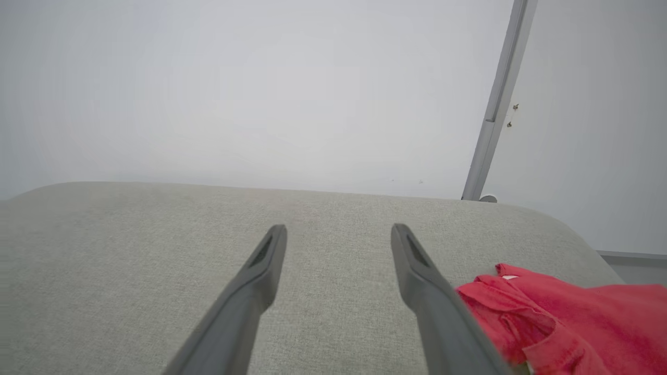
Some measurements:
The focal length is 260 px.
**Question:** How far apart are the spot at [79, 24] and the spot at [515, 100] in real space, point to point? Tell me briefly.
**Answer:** It comes to 0.927 m.

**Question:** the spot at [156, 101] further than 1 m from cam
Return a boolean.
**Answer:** false

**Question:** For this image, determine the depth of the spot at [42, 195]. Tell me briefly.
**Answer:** The spot at [42, 195] sits about 0.498 m away.

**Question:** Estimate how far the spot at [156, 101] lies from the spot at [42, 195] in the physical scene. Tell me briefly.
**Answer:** About 0.295 m apart.

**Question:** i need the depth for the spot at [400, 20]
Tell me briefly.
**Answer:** Roughly 0.459 m from the viewpoint.

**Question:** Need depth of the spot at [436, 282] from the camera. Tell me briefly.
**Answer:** Approximately 0.079 m.

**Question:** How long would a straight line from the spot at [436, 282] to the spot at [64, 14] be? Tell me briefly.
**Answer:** 0.823 m or so.

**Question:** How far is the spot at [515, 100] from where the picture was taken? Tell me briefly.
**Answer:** Its depth is about 0.530 m.

